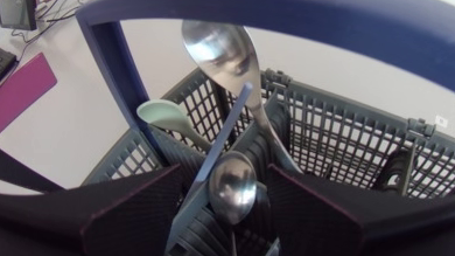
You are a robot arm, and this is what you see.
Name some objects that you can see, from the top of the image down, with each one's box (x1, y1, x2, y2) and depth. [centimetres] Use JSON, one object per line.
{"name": "metal spoon", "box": [182, 20, 302, 173], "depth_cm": 16.0}
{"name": "metal spoon", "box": [136, 99, 211, 152], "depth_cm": 15.9}

